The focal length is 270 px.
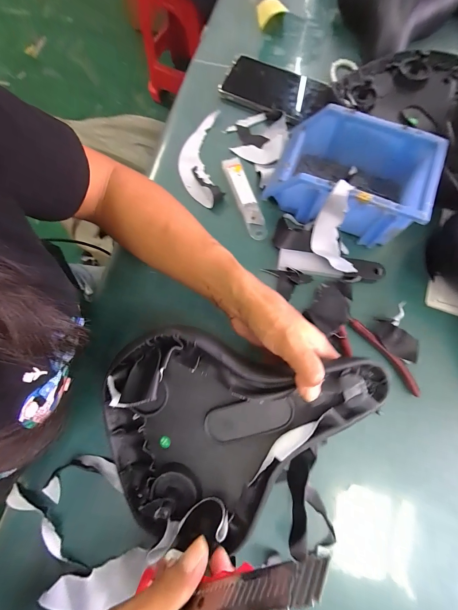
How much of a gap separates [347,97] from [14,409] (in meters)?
0.498

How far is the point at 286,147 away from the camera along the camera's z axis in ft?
1.243

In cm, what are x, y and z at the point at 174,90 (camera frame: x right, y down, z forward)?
(-28.2, -110.3, 140.2)

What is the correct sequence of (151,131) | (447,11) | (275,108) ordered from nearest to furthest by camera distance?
(275,108) → (447,11) → (151,131)

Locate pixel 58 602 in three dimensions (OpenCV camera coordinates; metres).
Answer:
(-0.156, 0.273, 0.250)

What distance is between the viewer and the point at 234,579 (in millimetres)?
162

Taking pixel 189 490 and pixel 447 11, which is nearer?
pixel 189 490

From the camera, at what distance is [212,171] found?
387mm

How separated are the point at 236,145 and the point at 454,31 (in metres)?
0.479

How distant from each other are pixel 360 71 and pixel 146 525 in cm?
62.0

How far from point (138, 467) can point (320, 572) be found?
17.9 cm

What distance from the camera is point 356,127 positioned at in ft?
1.108

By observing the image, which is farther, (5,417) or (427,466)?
(427,466)

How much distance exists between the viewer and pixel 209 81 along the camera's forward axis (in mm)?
438

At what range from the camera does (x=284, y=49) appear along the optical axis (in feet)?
1.544

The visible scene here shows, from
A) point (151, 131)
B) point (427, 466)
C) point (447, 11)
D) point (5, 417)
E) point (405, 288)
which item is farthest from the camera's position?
point (151, 131)

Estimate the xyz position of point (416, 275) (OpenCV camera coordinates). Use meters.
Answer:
(0.243, -0.038, 0.352)

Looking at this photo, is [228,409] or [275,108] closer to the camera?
[228,409]

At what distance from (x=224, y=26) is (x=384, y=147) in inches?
16.25

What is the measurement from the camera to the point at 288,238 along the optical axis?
0.343 metres

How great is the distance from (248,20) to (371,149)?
1.164 ft

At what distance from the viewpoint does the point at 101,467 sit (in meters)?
0.281

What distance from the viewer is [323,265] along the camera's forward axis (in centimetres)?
33.9
